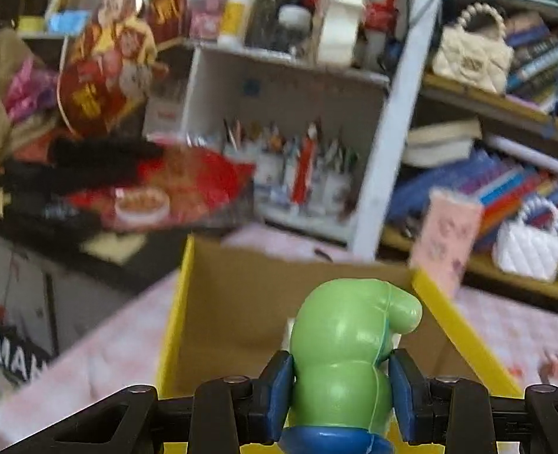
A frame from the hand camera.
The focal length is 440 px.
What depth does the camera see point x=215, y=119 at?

93.0 cm

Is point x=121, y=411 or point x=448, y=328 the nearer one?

point x=121, y=411

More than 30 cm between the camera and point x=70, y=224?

yes

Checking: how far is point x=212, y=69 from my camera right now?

87.8 cm

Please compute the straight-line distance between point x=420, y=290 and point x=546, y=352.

28.8 cm

